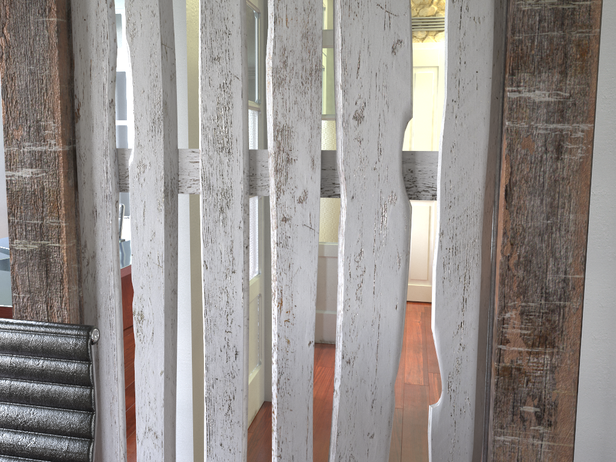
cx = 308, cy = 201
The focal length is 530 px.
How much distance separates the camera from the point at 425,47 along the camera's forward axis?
4.56 m

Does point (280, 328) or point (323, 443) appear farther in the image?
point (323, 443)

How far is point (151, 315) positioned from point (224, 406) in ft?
1.03

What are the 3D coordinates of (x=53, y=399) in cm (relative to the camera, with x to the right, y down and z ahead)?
(-53, 42, 112)

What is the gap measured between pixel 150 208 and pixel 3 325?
435 mm

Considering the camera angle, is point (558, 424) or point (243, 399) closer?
point (558, 424)

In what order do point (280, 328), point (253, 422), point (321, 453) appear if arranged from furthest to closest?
point (253, 422), point (321, 453), point (280, 328)

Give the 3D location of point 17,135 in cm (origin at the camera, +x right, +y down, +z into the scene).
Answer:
(-77, -18, 142)

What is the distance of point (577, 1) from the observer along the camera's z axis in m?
1.13

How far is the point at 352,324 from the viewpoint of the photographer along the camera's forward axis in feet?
4.39

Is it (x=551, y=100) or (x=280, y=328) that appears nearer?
(x=551, y=100)

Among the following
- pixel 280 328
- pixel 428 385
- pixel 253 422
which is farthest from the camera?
pixel 428 385

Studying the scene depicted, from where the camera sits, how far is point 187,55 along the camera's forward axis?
5.35ft

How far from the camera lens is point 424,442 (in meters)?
2.54

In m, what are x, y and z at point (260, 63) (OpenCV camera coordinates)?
(-0.24, -0.70, 2.70)

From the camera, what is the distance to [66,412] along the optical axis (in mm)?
1114

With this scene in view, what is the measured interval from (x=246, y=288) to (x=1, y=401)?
59 centimetres

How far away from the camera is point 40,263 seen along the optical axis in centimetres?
145

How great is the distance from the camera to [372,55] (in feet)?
4.14

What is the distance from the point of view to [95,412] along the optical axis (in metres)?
1.11

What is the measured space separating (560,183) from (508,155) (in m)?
0.13

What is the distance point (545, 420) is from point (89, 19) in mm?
1495

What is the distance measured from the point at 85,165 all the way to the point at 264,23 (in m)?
1.57
